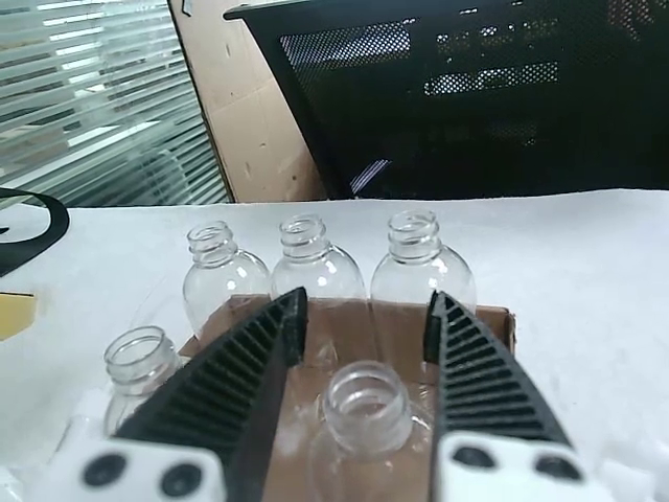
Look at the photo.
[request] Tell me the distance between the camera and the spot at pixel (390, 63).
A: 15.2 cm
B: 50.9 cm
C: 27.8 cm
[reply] B
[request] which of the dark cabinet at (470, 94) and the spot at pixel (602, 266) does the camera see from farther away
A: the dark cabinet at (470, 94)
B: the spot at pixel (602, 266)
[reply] A
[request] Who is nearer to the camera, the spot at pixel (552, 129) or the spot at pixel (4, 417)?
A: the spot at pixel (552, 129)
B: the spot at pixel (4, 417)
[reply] B
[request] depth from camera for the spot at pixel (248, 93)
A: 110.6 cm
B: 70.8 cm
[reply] A
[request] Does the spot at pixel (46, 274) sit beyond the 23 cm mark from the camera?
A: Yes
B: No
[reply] A
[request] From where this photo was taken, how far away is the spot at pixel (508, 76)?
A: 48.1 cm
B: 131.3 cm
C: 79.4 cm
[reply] A
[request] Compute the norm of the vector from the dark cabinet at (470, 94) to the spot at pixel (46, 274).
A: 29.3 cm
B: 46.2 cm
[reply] B
